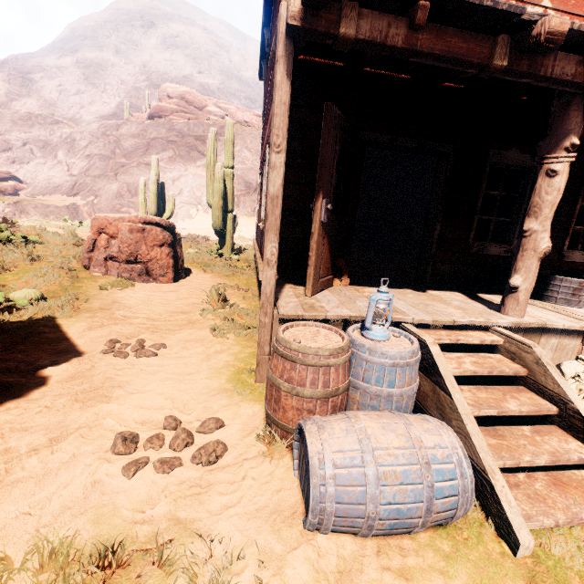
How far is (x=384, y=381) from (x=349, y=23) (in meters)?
2.87

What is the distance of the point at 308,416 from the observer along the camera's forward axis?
222 cm

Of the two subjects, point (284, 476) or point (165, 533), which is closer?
point (165, 533)

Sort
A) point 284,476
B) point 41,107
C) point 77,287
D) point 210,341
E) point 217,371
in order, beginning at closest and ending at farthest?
point 284,476 < point 217,371 < point 210,341 < point 77,287 < point 41,107

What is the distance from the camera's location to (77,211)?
92.6 ft

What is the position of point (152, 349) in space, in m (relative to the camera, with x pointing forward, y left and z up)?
(3.82, 1.82, -0.75)

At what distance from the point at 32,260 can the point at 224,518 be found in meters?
7.45

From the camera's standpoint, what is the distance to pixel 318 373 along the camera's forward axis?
2.17m

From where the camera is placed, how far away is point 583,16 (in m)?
4.59

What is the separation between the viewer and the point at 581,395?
9.57ft

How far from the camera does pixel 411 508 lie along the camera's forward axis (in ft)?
5.44

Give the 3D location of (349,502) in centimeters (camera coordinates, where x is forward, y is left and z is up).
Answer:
(163, -32, -117)

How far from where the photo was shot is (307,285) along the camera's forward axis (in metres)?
3.67

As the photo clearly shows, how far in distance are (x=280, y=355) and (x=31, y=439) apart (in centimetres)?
201

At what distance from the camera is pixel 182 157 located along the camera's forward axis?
32156 mm

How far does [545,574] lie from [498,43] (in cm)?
391

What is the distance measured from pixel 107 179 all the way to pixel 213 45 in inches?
2673

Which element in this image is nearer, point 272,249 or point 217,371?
point 272,249

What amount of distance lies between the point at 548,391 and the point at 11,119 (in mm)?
70911

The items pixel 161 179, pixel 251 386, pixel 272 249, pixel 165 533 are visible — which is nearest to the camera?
pixel 165 533

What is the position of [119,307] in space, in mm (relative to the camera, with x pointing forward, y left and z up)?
(5227, 3095, -286)

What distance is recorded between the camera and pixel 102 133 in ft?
122

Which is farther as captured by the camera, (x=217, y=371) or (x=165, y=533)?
(x=217, y=371)
